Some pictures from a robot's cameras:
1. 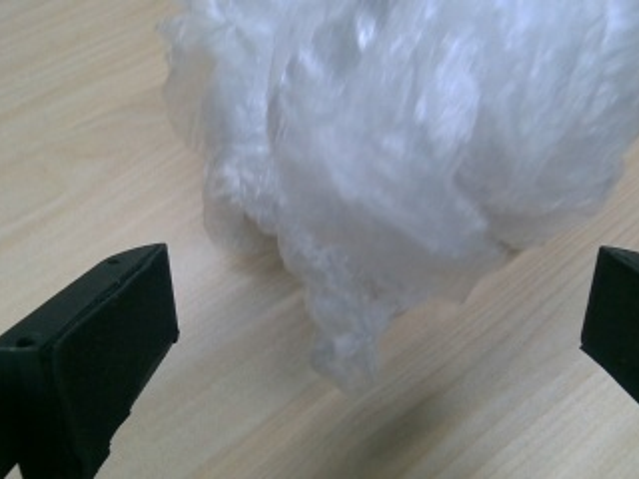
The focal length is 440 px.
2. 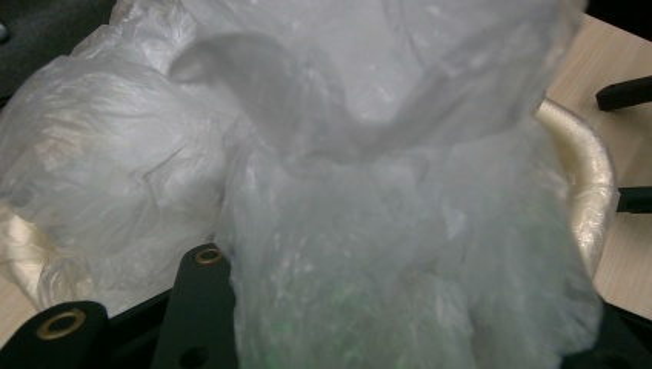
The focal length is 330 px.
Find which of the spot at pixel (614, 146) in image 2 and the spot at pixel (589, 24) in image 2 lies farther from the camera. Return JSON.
{"result": "spot at pixel (589, 24) in image 2"}
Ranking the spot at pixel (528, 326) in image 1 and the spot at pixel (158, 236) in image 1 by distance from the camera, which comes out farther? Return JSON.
{"result": "spot at pixel (158, 236) in image 1"}
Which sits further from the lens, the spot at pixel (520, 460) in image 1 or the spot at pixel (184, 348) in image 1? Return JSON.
{"result": "spot at pixel (184, 348) in image 1"}
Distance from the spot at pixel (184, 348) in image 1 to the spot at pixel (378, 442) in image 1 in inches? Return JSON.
{"result_in": 2.9}
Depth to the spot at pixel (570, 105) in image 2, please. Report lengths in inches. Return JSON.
{"result_in": 11.9}
